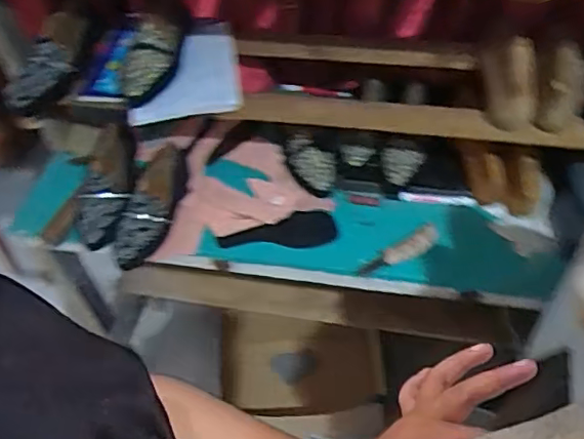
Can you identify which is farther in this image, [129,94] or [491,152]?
[491,152]

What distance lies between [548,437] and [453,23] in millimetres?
838

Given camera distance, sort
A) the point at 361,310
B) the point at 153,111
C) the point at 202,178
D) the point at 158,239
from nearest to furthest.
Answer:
the point at 153,111 < the point at 158,239 < the point at 202,178 < the point at 361,310

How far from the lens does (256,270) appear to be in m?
0.968

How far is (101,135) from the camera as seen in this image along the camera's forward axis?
1.096 meters

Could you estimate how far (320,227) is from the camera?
0.982 m

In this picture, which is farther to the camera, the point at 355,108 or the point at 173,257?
the point at 173,257

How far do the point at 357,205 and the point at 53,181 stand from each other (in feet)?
1.862

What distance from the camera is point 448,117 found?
0.836m

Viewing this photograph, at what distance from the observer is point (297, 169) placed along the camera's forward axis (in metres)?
1.027

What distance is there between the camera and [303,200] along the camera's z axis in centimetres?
100.5

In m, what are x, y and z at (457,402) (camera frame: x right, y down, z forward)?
(0.103, 0.114, 0.367)

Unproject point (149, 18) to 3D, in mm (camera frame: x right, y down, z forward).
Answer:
(-209, -293, 864)

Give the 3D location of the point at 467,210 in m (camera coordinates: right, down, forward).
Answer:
(0.294, -0.015, 0.987)

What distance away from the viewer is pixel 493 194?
98.3 centimetres

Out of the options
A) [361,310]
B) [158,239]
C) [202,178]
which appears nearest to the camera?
[158,239]

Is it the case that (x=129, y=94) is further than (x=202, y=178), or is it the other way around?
(x=202, y=178)

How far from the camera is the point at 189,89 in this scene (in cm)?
86.1

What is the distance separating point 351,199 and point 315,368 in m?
0.646

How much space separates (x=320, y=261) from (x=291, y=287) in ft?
1.367

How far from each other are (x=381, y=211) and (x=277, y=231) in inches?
7.26

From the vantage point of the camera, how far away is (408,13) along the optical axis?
3.155 feet

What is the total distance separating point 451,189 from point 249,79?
0.430 m
